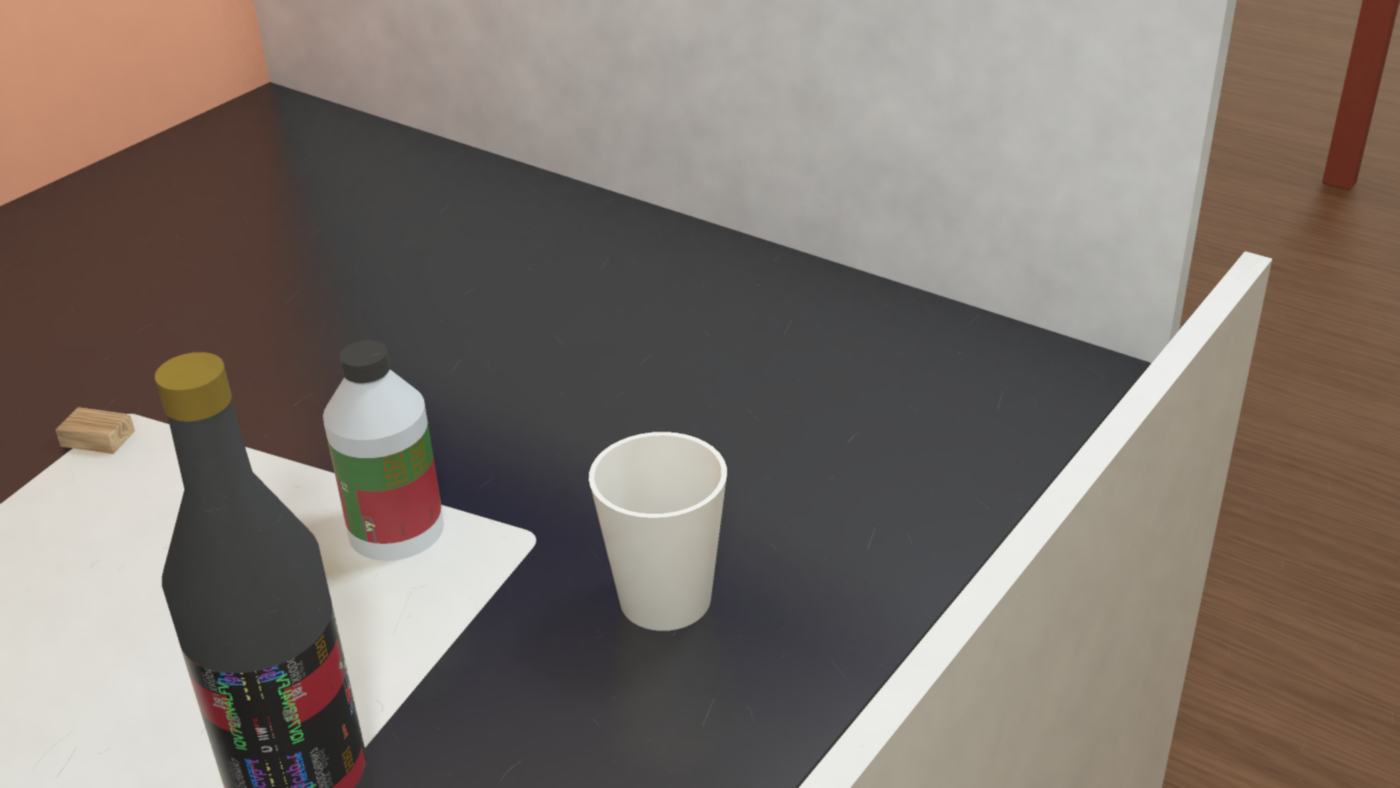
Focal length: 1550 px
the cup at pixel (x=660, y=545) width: 7.2 centimetres
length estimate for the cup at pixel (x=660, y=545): 12.2 centimetres
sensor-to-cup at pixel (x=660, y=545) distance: 92.6 centimetres
